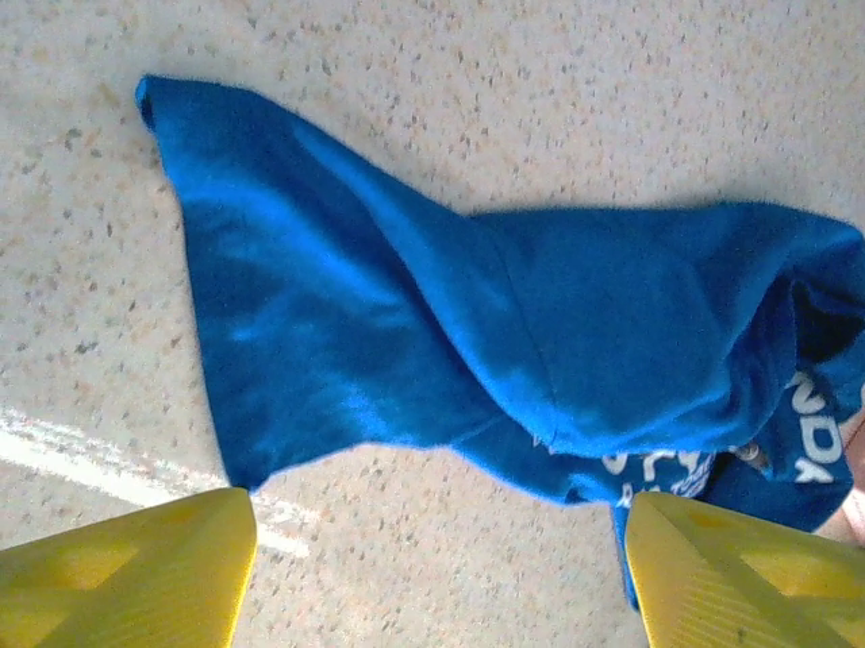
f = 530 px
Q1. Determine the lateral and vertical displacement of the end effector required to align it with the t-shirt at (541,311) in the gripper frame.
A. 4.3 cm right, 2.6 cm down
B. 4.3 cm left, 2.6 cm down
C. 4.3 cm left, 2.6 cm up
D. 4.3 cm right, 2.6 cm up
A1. A.

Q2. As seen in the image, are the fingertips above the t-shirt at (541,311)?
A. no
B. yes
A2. A.

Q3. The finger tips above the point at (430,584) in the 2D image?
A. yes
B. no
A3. A.

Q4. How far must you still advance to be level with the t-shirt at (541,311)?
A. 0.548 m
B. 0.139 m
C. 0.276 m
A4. B.

